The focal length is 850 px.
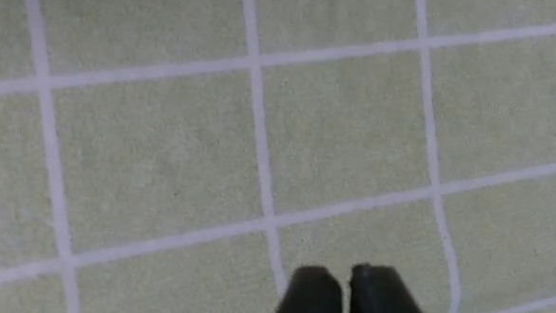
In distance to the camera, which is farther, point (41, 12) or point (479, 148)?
point (479, 148)

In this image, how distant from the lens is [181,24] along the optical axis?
0.20 meters

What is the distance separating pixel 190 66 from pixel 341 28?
0.134 ft

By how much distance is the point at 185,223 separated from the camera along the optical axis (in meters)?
0.20

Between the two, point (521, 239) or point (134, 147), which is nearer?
point (134, 147)

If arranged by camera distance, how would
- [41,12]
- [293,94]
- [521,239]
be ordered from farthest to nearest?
1. [521,239]
2. [293,94]
3. [41,12]

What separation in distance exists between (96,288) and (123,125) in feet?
0.12

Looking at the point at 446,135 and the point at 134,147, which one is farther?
the point at 446,135

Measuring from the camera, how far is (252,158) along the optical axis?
209mm

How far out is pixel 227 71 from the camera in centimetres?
20.4

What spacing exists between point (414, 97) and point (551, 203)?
5.7 centimetres

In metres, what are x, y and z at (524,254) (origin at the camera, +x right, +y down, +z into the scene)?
(0.071, 0.028, 0.244)

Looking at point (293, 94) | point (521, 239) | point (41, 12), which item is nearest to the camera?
point (41, 12)

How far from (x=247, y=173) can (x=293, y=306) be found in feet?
0.35

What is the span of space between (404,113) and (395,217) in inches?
1.10

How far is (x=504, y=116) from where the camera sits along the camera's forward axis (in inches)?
9.32

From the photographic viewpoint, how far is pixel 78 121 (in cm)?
19.3

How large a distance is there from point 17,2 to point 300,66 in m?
0.07

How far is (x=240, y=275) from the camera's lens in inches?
8.30

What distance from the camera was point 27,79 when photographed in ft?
0.62

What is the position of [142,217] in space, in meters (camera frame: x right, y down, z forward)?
(-0.031, 0.014, 0.200)

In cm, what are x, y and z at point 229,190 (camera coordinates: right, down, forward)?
(-1.2, 0.8, 20.8)

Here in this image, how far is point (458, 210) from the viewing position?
0.766 feet
